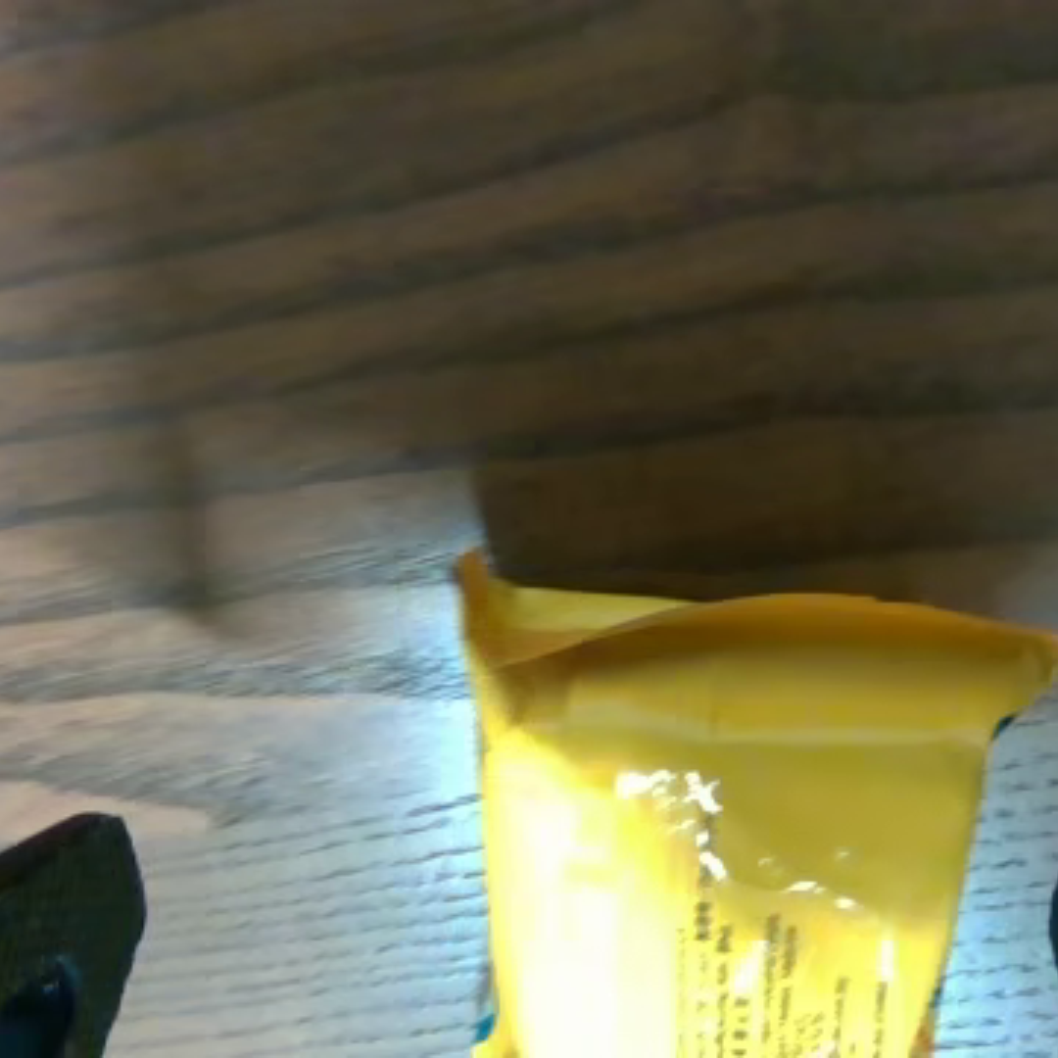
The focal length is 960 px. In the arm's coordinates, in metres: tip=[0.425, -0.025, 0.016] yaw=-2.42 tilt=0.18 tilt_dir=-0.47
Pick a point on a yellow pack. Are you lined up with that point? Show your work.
Yellow pack: pixel (736, 745)
Going straight down, the gripper lands at: (581, 855)
Offset right in the picture ~ 0.015 m
Offset up in the picture ~ 0.014 m
Picture right, in the arm's axes = (cos(yaw), sin(yaw)) = (cos(-2.42), sin(-2.42)) = (-0.751, -0.661)
Picture up, in the arm's axes = (-sin(yaw), cos(yaw)) = (0.661, -0.751)
Move = offset right * picture right + offset up * picture up = 0.015 * (-0.751, -0.661) + 0.014 * (0.661, -0.751) = (-0.002, -0.020) m
Target = tip + move = (0.425, -0.025) + (-0.002, -0.020) = (0.423, -0.045) m
Length of the move = sqrt((-0.002)**2 + (-0.020)**2) = 0.02010 m
Lined up (within 0.02 m)? 0.02010 >= 0.02, so no
